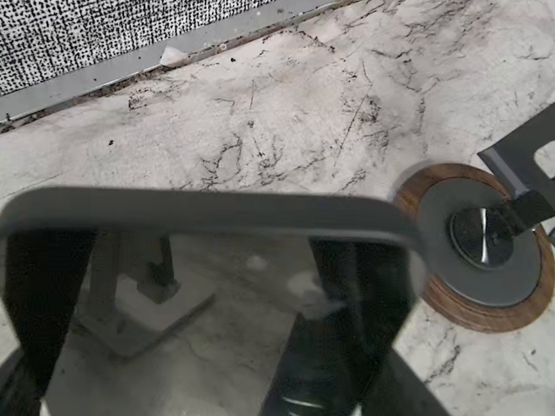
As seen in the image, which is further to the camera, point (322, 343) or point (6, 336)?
point (6, 336)

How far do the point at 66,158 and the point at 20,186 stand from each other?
31 millimetres

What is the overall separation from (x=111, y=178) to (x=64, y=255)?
0.680 feet

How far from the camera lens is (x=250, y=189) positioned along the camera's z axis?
274 mm

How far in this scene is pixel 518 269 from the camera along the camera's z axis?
0.285 m

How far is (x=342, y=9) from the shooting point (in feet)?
1.111

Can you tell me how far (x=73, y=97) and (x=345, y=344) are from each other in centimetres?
26.4

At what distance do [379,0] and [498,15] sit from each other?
0.096 meters

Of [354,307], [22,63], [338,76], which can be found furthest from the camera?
[338,76]

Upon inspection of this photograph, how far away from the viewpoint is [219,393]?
97 mm

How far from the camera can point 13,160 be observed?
0.805ft

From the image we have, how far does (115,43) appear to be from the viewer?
29.4 cm

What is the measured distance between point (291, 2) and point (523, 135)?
19.9 cm

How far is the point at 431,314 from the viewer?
0.905ft

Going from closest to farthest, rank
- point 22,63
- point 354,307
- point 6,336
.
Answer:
point 354,307, point 6,336, point 22,63

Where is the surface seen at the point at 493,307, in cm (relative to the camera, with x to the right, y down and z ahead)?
(11.4, 4.7, 27.6)

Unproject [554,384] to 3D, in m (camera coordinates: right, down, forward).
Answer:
(0.140, 0.082, 0.278)

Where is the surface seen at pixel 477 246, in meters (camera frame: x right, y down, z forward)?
(0.110, 0.017, 0.280)

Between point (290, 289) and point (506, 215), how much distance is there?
247mm

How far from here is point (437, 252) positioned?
0.278 m

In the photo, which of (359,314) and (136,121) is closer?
(359,314)

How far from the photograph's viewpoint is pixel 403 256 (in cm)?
6.9

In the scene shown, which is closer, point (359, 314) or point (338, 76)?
point (359, 314)
